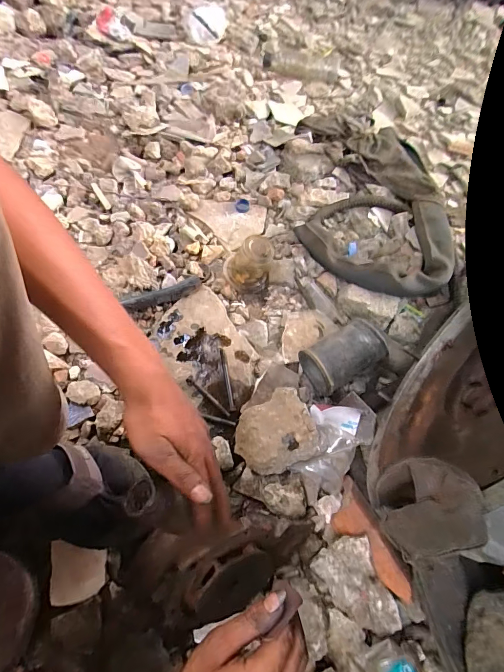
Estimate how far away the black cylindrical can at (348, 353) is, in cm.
57.0
